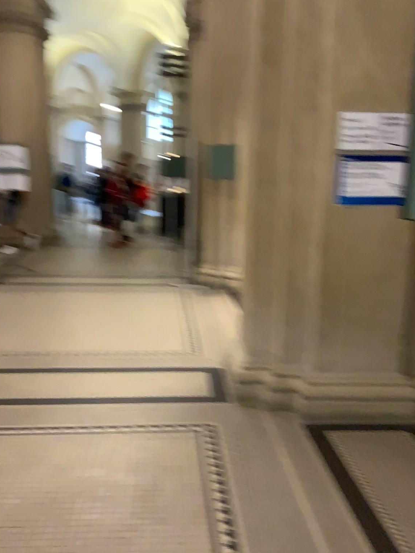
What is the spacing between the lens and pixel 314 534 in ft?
7.75

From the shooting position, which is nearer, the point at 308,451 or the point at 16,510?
the point at 16,510

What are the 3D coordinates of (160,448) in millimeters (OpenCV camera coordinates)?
(-255, 927, 3080)

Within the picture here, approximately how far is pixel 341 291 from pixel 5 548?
7.44 feet

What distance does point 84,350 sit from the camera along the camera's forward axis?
466 cm

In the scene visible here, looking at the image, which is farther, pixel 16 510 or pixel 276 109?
pixel 276 109

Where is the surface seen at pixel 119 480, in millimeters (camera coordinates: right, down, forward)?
(-423, 983, 2739)

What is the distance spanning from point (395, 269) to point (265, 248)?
0.81 metres

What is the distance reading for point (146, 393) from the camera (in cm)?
386

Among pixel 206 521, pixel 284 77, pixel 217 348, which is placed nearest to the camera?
pixel 206 521

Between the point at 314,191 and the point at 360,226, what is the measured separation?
1.12ft

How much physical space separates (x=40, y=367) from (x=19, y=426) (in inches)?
40.6

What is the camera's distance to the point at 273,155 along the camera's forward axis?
3.59 meters

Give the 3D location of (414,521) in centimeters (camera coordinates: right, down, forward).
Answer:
(90, 106, 246)

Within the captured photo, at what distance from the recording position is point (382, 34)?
10.7 feet

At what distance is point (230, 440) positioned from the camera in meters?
3.21

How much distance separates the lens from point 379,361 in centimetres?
360

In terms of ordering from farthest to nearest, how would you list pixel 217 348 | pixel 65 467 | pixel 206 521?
pixel 217 348 → pixel 65 467 → pixel 206 521

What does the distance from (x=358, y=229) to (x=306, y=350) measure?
81cm

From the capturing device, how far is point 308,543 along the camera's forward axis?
7.57ft

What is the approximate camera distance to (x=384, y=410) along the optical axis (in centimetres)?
352

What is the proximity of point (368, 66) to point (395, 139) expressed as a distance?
1.42 ft

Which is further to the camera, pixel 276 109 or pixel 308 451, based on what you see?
pixel 276 109
